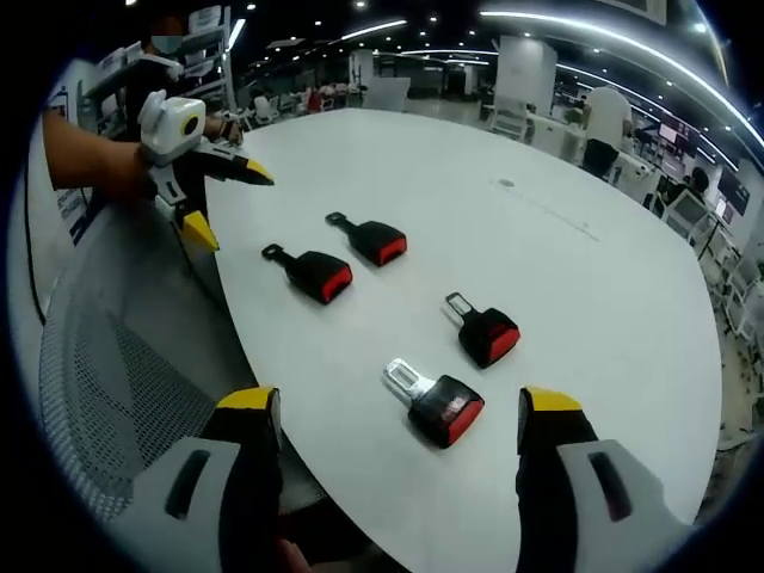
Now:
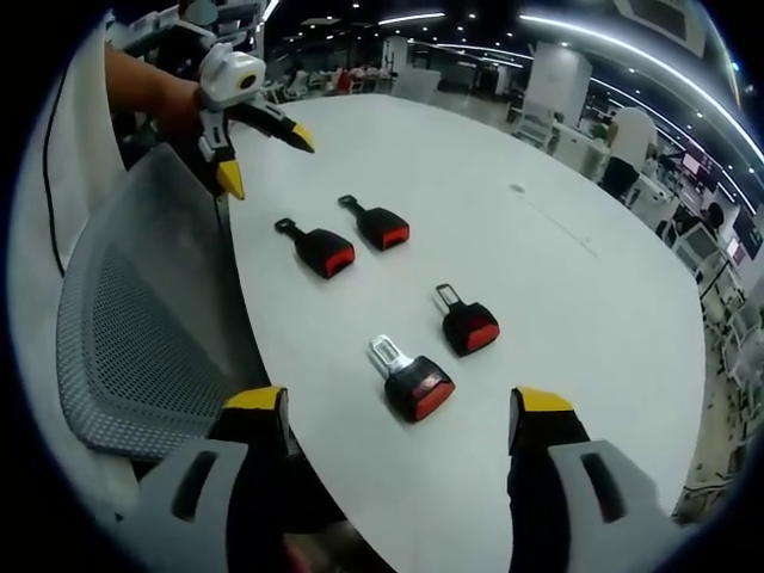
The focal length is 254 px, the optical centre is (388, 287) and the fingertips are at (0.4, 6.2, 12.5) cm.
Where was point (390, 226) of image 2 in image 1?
[386, 239]
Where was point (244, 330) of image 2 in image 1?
[244, 371]
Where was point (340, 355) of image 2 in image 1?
[354, 385]
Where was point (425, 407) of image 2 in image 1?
[457, 430]
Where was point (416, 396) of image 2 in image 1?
[446, 420]
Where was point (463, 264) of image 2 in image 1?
[468, 269]
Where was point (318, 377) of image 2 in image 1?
[334, 413]
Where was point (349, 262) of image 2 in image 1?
[347, 283]
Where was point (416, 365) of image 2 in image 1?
[439, 387]
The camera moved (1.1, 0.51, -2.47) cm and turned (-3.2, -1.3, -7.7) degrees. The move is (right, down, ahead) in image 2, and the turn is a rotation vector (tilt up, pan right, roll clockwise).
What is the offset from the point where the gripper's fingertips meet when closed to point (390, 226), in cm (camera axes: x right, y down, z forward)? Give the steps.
Match in image 1: (386, 239)
Lens distortion: small
With the camera's turn undone = (386, 239) rotated by (3.2, 1.3, 7.7) degrees = (399, 225)
Disparity in x = 399 - 390 = 9 px, too small to triangulate
Depth ~ 34.2 cm
Right of the camera ~ 0.3 cm
Down from the camera ~ -8.4 cm
From the fingertips = (right, down, depth) - fingertips = (0.3, -8.4, 34.2) - (0.4, 6.2, 12.5) = (-0.1, -14.6, 21.7) cm
Is that point where the fingertips would close? no
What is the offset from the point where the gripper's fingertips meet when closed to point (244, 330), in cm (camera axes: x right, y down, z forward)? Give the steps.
Match in image 1: (244, 371)
Lens distortion: too large to triangulate
Depth ~ 25.6 cm
Right of the camera ~ -16.7 cm
Down from the camera ~ 4.9 cm
From the fingertips = (right, down, depth) - fingertips = (-16.7, 4.9, 25.6) - (0.4, 6.2, 12.5) = (-17.1, -1.3, 13.1) cm
Is that point where the fingertips would close? no
